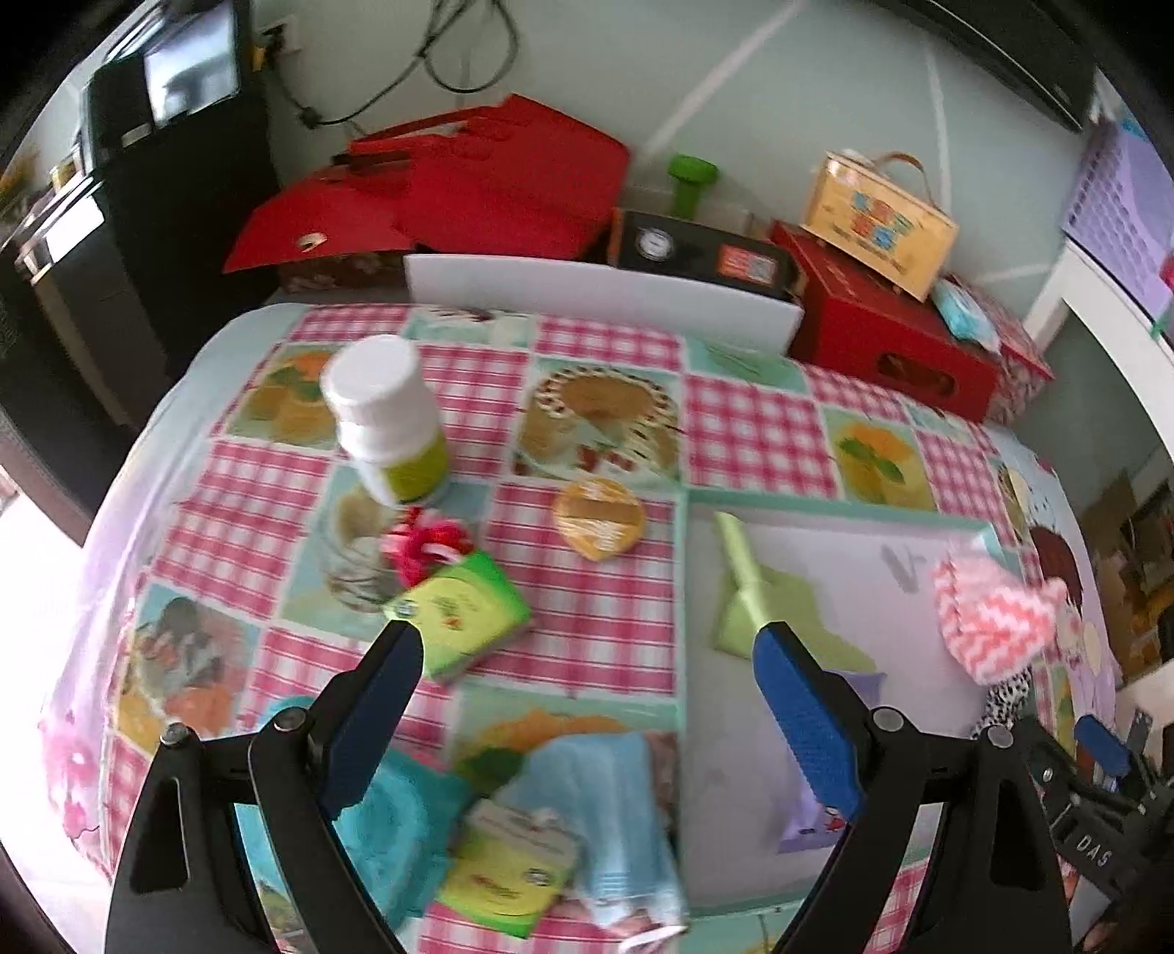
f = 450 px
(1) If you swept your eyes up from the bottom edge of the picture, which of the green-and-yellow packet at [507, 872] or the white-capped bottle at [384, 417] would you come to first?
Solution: the green-and-yellow packet
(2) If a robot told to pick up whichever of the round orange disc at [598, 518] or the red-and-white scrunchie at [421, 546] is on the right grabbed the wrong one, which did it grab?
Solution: the red-and-white scrunchie
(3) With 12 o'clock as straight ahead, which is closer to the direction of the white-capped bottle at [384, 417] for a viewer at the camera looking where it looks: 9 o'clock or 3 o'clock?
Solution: 9 o'clock
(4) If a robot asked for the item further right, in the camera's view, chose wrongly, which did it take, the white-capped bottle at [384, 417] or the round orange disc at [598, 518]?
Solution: the white-capped bottle
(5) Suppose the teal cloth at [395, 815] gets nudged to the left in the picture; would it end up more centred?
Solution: no
